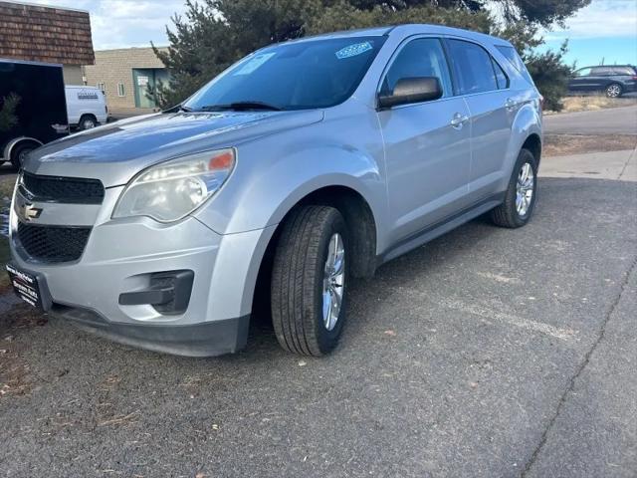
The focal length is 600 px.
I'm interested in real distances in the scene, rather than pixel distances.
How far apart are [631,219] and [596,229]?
0.68 meters

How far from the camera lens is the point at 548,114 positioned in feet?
85.7

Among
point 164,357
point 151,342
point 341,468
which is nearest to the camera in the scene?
point 341,468

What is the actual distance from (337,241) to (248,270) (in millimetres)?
771

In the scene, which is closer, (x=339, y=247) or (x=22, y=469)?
(x=22, y=469)

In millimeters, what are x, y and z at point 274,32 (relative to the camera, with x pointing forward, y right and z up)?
(11945, -878, 4093)

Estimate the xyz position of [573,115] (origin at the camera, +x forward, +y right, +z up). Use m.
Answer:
(24.56, 10.40, 5.05)

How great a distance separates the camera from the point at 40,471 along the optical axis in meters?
2.53

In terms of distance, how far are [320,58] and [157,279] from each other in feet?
7.29

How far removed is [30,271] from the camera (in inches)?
122

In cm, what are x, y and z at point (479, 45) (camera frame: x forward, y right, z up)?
(546, 146, 176)

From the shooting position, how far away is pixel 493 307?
414 centimetres

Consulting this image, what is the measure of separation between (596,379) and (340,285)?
1472 millimetres

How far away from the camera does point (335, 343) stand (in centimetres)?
349

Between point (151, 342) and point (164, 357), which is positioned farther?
point (164, 357)

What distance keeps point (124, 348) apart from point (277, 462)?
1.48 m

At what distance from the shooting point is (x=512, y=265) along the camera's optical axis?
5020mm

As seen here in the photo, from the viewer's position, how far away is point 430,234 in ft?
14.9

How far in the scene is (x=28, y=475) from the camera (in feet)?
8.23

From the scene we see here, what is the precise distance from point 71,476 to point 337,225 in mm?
1808

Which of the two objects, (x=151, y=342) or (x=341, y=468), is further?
(x=151, y=342)

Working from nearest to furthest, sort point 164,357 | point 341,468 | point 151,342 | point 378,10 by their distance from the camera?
point 341,468
point 151,342
point 164,357
point 378,10

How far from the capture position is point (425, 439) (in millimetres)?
2684
